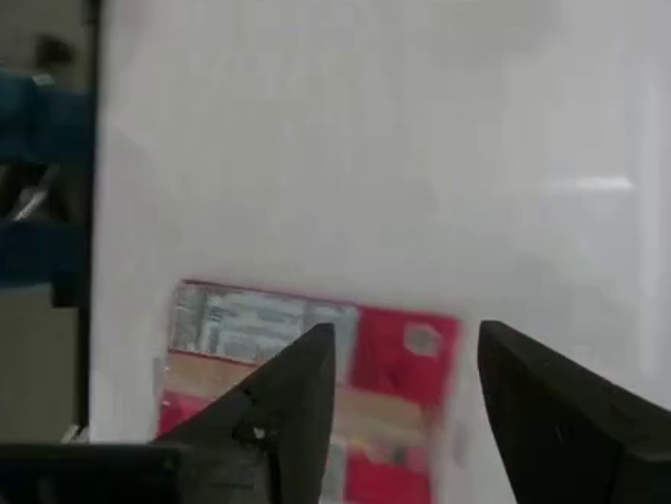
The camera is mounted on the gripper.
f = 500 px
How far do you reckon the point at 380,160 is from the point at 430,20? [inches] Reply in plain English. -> Taking depth into account, the point at 380,160 and the point at 430,20 are 3.1 in apart.
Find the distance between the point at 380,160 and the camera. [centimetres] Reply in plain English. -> The camera sees the point at 380,160 at a depth of 27.1 cm.
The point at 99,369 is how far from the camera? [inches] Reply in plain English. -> In camera coordinates, the point at 99,369 has a depth of 13.2 in.
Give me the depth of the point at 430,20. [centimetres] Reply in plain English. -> Looking through the camera, the point at 430,20 is about 26.5 cm away.
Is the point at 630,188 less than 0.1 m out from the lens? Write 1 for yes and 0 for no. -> 0
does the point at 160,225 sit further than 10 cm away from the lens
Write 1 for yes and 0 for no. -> 1
